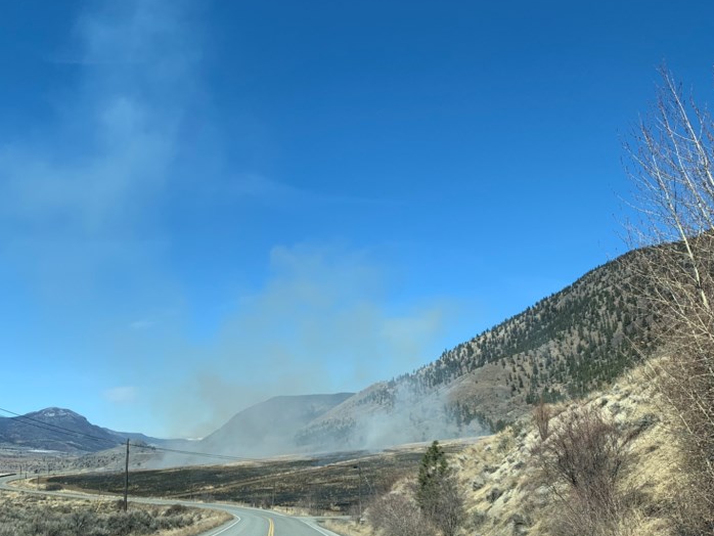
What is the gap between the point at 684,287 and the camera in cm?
784

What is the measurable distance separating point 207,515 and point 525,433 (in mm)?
40060

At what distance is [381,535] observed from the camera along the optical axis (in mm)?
33501

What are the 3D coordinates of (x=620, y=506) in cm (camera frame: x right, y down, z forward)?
(725, 662, 1548)

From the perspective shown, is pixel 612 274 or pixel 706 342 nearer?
pixel 706 342

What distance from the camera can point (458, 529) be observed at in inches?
1122

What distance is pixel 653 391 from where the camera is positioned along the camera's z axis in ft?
32.3

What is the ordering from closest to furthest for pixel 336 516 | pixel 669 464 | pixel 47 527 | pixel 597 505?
pixel 597 505
pixel 669 464
pixel 47 527
pixel 336 516

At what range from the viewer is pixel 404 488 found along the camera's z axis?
41841 millimetres

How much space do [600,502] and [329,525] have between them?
1552 inches

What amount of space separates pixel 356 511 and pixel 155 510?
70.2 feet

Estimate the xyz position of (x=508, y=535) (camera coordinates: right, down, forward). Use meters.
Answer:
(6.35, 11.26, 23.23)

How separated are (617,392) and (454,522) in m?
10.6

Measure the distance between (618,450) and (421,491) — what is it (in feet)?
51.4

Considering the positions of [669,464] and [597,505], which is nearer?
[597,505]

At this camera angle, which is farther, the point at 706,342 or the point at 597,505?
the point at 597,505

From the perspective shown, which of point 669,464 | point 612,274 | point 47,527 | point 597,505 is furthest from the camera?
point 47,527

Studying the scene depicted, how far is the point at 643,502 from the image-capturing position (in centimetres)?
1665

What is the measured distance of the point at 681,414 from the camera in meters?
7.99

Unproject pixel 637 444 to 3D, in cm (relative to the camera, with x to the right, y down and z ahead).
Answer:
(1002, 635, 2024)

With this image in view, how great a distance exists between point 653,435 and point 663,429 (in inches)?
58.2

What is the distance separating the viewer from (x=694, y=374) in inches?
307

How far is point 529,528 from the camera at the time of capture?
22.3m
